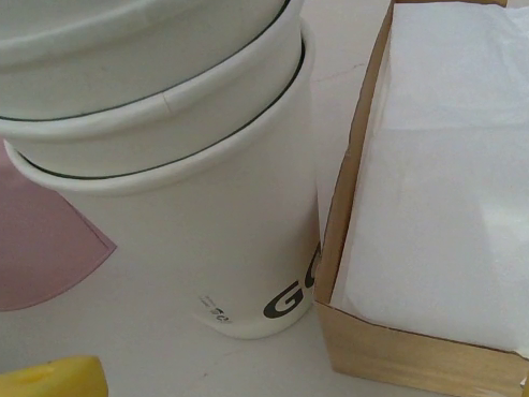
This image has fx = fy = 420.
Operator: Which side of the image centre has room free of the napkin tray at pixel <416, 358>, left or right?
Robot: left
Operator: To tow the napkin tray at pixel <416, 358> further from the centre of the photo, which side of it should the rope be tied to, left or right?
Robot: right
